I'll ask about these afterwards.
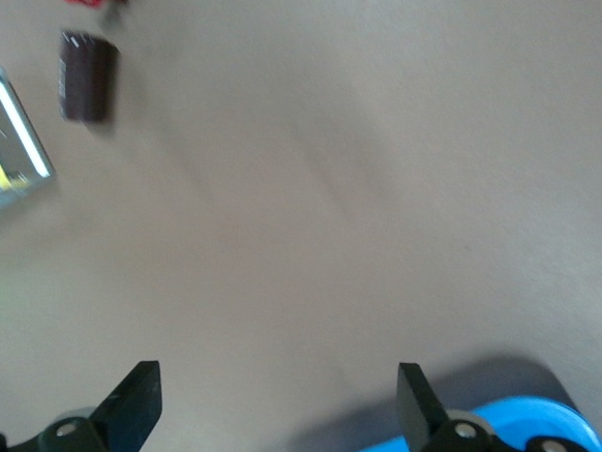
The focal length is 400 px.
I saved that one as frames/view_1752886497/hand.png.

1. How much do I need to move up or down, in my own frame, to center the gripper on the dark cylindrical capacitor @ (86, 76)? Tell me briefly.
6.5 inches up.
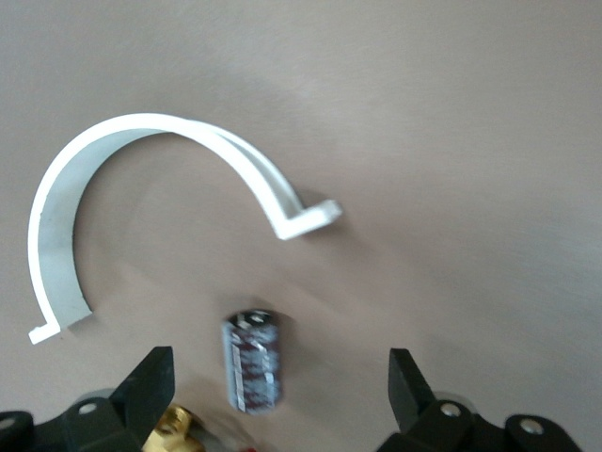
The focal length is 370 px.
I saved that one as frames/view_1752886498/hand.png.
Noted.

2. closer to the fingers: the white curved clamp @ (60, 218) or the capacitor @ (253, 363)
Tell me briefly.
That's the capacitor.
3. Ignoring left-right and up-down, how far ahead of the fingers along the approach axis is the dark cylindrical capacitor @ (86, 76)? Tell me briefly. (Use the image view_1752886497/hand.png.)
It's 5.4 inches.
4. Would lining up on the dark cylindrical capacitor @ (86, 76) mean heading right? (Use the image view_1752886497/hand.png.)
Nope.
